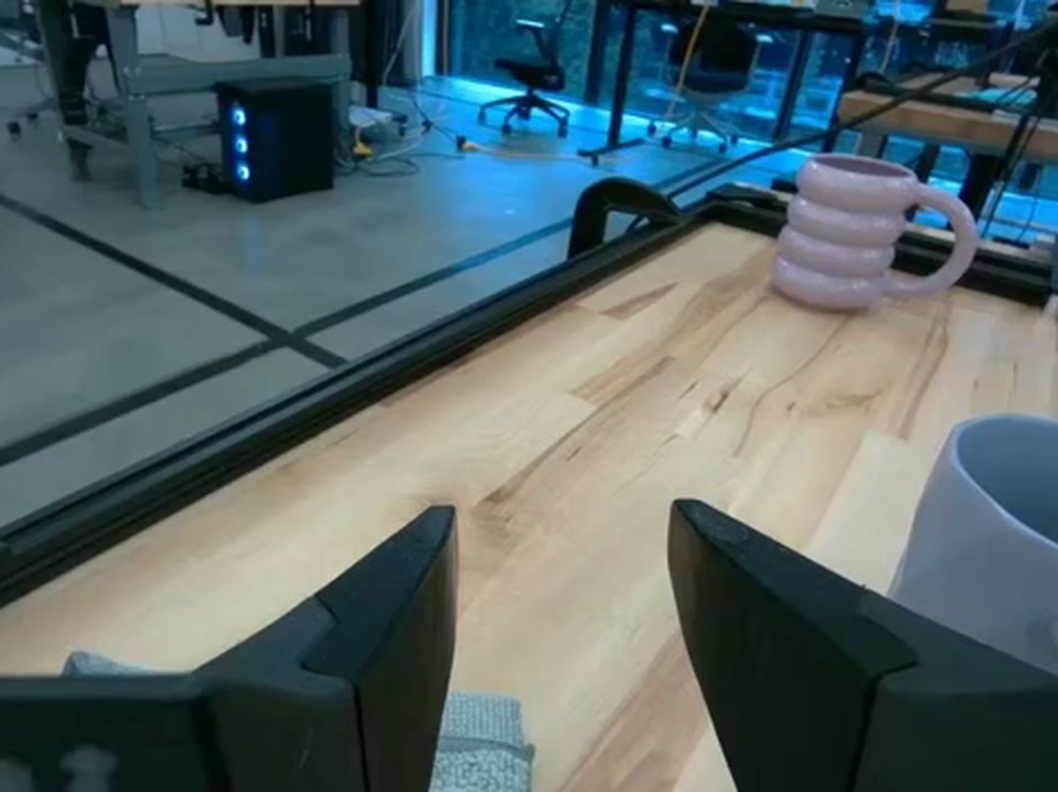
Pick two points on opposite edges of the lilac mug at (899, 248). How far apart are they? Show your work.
True size ≈ 14.7 cm
Opposite edges: (788, 216), (966, 267)
Size in the image = sqrt((966 - 788)^2 + (267 - 216)^2) = 185 px
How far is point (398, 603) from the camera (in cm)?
7.1
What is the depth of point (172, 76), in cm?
300.7
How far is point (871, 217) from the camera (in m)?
0.534
